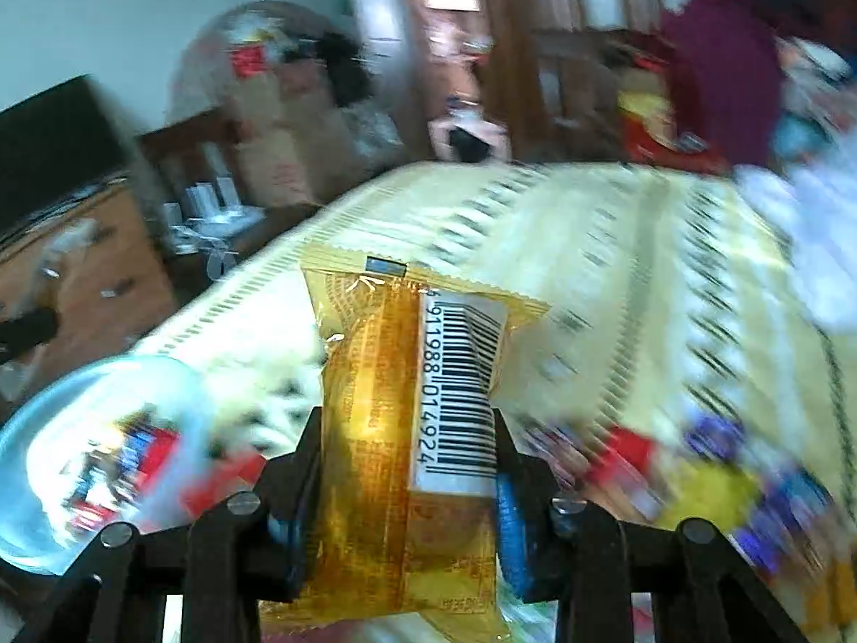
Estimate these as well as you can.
What's the spatial distance between the barcode label at pixel (455, 460) and the yellow snack bag at pixel (415, 340) (inches)? Reply in plain English.
The real-world distance between the barcode label at pixel (455, 460) and the yellow snack bag at pixel (415, 340) is approximately 1.3 inches.
Planning a pinch grasp on the barcode label at pixel (455, 460): how wide is it (inches)? Reply in plain English.
The barcode label at pixel (455, 460) is approximately 0.7 inches in width.
Which is closer to where the photo was taken from, the yellow patterned cloth at pixel (663, 282) or the yellow snack bag at pixel (415, 340)? Reply in plain English.
Measured from the camera, the closer of the yellow patterned cloth at pixel (663, 282) and the yellow snack bag at pixel (415, 340) is the yellow snack bag.
How far does the camera sit from the barcode label at pixel (455, 460) (inches)? Reply in plain English.
Measured from the camera, the barcode label at pixel (455, 460) is 3.9 inches away.
